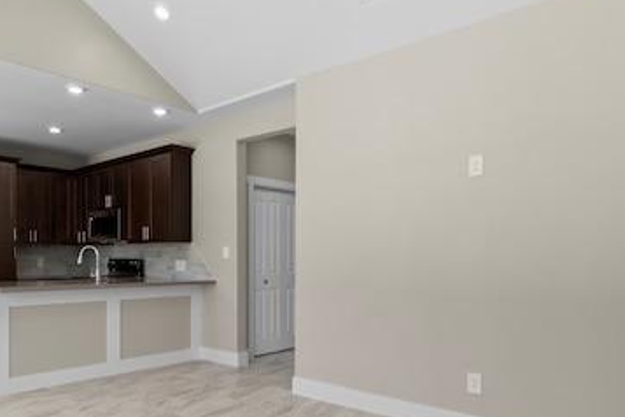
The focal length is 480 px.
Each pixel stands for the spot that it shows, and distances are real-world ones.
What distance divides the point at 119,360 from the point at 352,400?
2.21 metres

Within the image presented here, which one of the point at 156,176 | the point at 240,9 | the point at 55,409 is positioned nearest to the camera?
the point at 55,409

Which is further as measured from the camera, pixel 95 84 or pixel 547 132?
pixel 95 84

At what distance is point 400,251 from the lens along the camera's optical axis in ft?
11.7

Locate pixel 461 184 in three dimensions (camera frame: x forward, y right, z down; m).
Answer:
(3.39, 0.91, -0.12)

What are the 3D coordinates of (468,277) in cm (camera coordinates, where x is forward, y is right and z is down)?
(330, 96, 46)

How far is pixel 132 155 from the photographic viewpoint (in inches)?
220

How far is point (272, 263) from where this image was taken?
563cm

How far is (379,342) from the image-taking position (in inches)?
141

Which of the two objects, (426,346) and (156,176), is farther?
(156,176)

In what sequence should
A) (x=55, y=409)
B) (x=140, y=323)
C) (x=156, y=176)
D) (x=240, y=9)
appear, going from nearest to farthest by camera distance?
(x=55, y=409) < (x=240, y=9) < (x=140, y=323) < (x=156, y=176)

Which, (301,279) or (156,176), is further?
(156,176)

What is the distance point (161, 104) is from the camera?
463 centimetres

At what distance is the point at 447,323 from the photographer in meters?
3.33

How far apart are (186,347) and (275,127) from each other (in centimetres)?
249

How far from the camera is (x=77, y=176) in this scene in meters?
6.25

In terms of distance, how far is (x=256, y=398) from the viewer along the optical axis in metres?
3.72

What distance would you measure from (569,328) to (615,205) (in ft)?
2.29

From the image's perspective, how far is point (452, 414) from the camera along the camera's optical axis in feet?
10.6

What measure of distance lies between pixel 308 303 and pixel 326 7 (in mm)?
2163

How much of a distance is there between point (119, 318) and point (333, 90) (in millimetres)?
2767

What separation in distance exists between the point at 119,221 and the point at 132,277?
2.36 feet

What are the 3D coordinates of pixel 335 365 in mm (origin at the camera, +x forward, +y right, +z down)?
(3743, 162, 1231)
